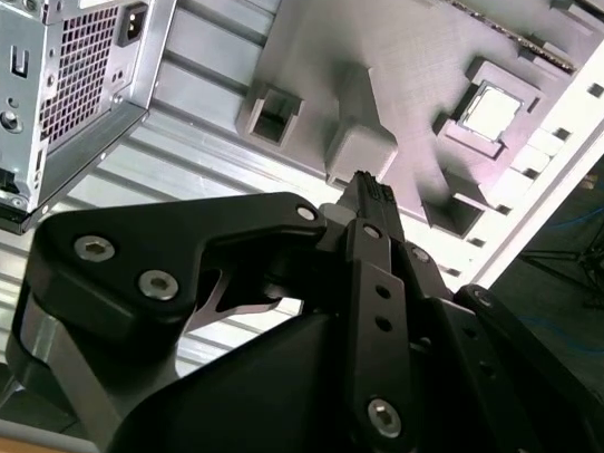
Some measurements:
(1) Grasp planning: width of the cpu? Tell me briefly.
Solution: Around 35 millimetres across.
